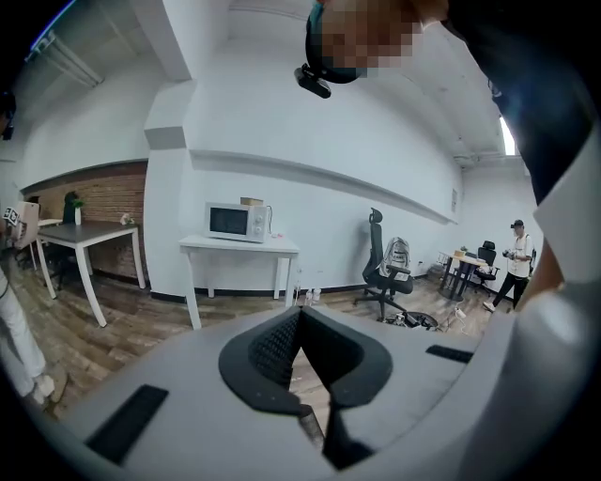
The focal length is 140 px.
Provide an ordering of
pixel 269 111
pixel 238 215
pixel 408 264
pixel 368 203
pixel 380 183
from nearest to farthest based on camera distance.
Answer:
1. pixel 238 215
2. pixel 269 111
3. pixel 408 264
4. pixel 380 183
5. pixel 368 203

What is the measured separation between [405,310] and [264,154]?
2.23 m

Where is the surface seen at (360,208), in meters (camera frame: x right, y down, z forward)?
(0.788, -0.386, 1.699)

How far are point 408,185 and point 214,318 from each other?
2.91m

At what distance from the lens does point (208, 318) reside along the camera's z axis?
106.7 centimetres

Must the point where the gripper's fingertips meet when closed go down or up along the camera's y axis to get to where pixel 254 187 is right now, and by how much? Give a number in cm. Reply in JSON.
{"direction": "up", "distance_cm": 55.6}

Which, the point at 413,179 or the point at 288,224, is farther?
the point at 413,179

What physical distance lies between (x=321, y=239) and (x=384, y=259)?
2.520 feet

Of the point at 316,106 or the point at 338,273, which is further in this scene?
the point at 338,273

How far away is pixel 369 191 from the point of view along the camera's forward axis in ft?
5.54

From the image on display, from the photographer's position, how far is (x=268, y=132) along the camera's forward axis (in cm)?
112.4

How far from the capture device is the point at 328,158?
1331 millimetres

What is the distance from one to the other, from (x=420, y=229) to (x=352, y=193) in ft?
5.68

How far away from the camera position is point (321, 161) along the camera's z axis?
4.329 feet

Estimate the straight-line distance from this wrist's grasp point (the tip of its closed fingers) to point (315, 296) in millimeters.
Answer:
1614

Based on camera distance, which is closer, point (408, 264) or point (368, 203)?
point (408, 264)

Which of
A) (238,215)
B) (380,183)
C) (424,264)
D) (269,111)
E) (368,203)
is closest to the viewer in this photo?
(238,215)

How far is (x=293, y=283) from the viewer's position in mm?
1024

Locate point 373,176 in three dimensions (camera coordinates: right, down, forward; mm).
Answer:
(909, -755, 1521)

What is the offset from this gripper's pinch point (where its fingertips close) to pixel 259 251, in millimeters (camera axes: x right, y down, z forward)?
(-256, 30, 783)

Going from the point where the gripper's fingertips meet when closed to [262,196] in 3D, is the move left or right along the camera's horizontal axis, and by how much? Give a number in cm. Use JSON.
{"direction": "left", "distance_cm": 36.4}

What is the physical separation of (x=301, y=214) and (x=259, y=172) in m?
0.61

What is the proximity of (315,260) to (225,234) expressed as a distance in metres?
1.07

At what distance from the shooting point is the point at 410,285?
4.159 ft

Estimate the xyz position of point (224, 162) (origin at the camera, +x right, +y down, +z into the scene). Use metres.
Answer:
(-0.712, -0.743, 1.193)

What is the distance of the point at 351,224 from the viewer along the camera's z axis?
171.6 centimetres

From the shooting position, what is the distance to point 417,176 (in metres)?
1.76
